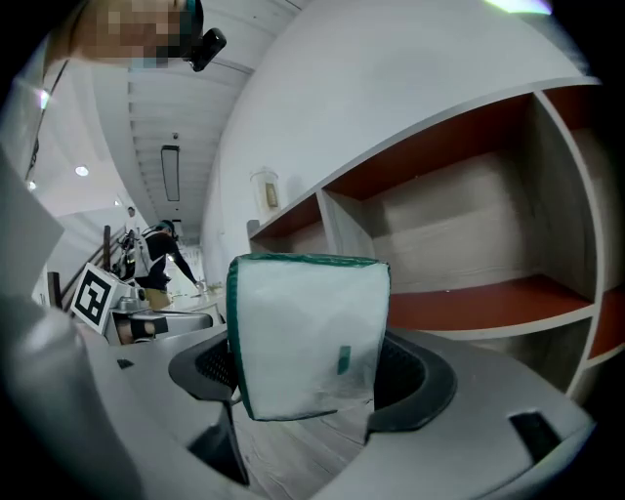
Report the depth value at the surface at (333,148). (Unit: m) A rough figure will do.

0.33 metres

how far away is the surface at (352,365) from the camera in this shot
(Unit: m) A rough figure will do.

0.07 metres

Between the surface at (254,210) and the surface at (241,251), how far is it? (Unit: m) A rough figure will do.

0.32 metres

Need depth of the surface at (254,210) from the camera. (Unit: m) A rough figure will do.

0.69 metres

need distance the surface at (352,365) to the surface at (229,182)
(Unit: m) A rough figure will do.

1.35 metres

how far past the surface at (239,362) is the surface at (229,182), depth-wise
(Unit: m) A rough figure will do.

0.98 metres

